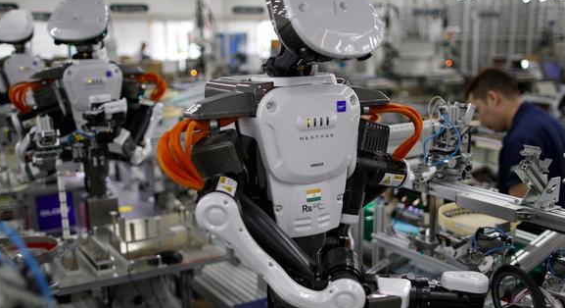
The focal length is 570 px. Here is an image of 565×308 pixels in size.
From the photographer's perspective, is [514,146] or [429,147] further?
[514,146]

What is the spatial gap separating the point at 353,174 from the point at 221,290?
2.01 m

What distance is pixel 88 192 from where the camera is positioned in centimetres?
454

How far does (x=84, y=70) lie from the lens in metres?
4.24

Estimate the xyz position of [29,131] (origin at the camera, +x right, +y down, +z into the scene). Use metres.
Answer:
(-1.91, -0.17, 4.41)

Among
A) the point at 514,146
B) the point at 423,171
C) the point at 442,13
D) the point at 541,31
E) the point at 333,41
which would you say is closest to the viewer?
the point at 333,41

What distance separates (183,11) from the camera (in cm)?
2088

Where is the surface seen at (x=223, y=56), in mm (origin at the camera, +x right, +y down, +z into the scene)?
(-1789, -2981, 17548)

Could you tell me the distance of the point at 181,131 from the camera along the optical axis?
85.2 inches

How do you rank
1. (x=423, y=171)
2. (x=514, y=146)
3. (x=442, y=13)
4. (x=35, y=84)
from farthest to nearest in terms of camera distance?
(x=442, y=13)
(x=35, y=84)
(x=514, y=146)
(x=423, y=171)

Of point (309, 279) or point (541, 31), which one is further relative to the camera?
point (541, 31)

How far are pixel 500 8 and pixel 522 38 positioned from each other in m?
1.20

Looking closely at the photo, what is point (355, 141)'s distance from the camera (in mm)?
2266

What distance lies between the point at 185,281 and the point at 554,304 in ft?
8.22

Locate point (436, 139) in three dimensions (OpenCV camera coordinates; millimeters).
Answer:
(776, -72, 2845)

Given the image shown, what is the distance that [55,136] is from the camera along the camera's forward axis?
4.10 meters

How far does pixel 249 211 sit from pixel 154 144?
11.4ft

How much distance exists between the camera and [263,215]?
209 centimetres

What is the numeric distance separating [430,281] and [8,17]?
5986 millimetres

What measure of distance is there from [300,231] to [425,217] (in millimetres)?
1607

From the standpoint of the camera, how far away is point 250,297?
12.5 ft

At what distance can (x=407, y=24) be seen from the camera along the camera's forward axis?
15.7 meters

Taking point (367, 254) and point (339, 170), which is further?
point (367, 254)
